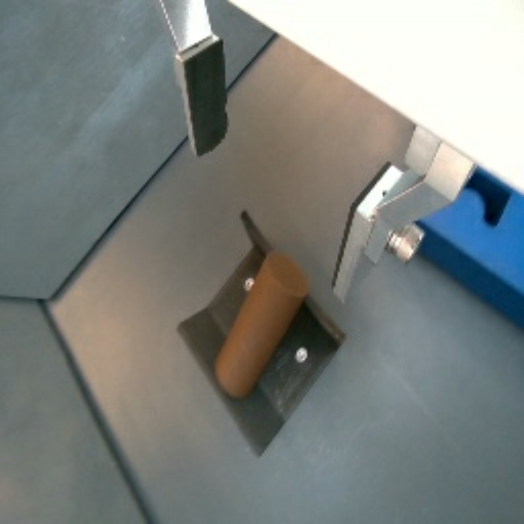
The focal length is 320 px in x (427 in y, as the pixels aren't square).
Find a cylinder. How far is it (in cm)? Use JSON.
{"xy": [279, 289], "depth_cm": 24.5}
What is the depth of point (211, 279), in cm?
35.8
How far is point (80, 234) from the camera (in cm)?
37.8
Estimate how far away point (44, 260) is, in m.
0.370
